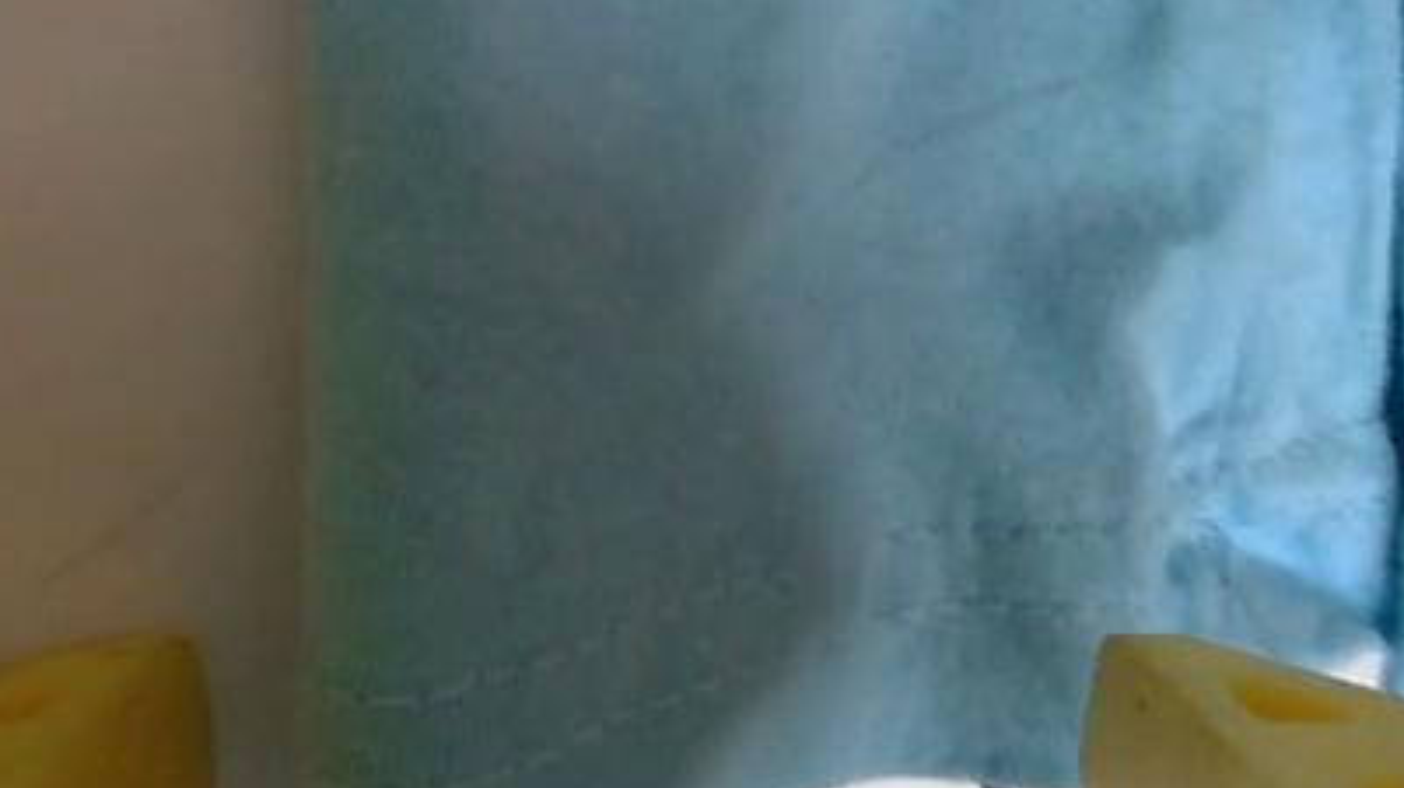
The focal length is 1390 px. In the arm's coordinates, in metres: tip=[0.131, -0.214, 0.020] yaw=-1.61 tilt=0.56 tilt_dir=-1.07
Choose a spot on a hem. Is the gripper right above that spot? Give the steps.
Hem: at (561, 705)
Spot straight below the gripper: (622, 677)
Offset right in the image ≈ -0.005 m
Offset up in the image ≈ -0.001 m
Image right, in the arm's axes = (cos(yaw), sin(yaw)) = (cos(-1.61), sin(-1.61)) = (-0.039, -0.999)
Image up, in the arm's axes = (-sin(yaw), cos(yaw)) = (0.999, -0.039)
Move = offset right · image right + offset up · image up = -0.005 · (-0.039, -0.999) + (-0.001) · (0.999, -0.039) = (-0.001, 0.005) m
New position = tip + move = (0.131, -0.214) + (-0.001, 0.005) = (0.130, -0.209) m
Distance to move = √((-0.001)² + 0.005²) = 0.005 m
Lined up (within 0.02 m)? 0.005 < 0.02, so yes
